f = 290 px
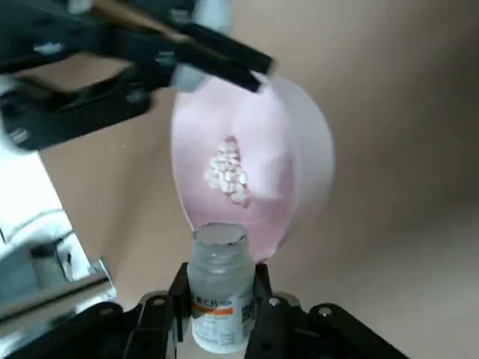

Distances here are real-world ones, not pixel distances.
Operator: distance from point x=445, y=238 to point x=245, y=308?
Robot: 0.326 m
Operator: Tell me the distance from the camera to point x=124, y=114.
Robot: 0.130 m
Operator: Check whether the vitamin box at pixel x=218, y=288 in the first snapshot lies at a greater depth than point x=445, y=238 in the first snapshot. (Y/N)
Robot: N
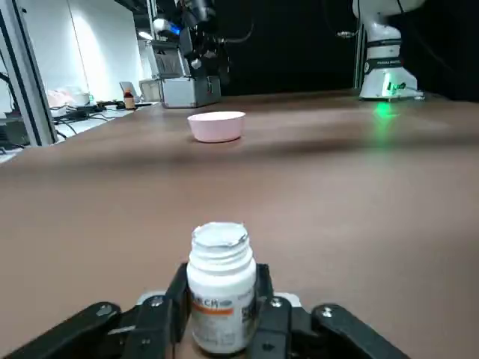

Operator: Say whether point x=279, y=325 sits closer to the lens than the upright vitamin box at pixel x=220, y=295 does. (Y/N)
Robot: Y
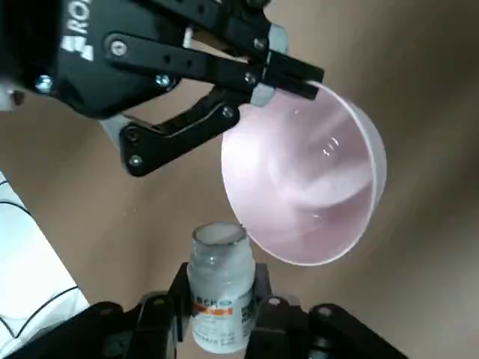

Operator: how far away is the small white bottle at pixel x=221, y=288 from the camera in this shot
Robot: 0.121 m
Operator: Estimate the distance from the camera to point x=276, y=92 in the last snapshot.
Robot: 0.203 m
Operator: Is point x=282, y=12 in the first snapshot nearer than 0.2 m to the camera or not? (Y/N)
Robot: N
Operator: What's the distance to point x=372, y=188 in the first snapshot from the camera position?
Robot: 0.373 m
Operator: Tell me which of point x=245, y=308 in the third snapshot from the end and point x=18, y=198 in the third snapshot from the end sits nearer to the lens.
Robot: point x=245, y=308 in the third snapshot from the end
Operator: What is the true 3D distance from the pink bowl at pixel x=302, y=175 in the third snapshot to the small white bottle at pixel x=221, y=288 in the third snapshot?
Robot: 0.130 m
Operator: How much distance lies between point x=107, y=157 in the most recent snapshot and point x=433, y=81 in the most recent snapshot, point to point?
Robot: 0.563 m
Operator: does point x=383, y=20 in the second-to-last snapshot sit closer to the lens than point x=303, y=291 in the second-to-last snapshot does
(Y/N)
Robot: N
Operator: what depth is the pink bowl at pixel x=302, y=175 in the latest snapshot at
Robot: 0.226 m
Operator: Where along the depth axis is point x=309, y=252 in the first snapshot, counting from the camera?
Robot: 0.404 m
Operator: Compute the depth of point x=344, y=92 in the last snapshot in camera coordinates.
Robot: 0.434 m
